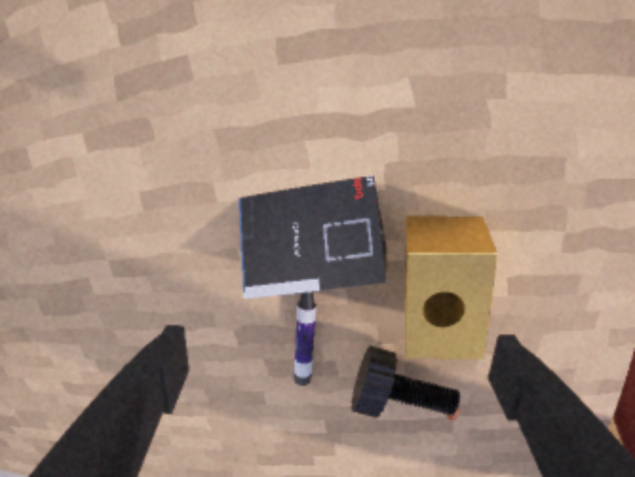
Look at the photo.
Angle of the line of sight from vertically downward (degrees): 27
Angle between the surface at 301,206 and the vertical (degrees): 51
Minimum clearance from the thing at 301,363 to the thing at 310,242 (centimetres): 0.4
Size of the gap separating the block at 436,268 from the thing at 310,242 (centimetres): 1.2
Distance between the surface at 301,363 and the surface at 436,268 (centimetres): 13.8
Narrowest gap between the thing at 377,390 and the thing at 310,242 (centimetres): 6.3
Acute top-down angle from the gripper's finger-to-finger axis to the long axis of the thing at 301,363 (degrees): 89
